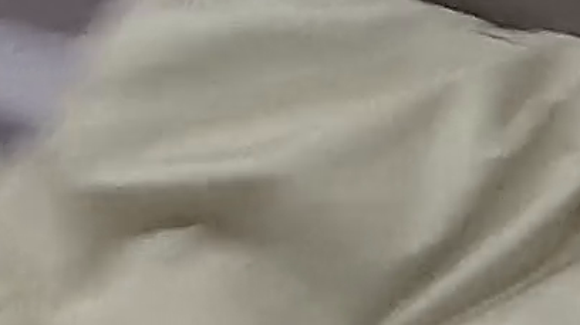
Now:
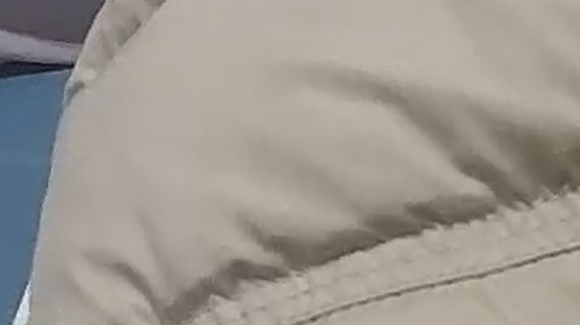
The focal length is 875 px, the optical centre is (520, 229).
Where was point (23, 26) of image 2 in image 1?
out of view
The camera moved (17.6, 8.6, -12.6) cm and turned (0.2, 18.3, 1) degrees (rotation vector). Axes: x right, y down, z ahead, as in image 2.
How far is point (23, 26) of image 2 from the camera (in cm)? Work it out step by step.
In image 1: out of view, so can't triangulate
Depth by eye: about 35.1 cm
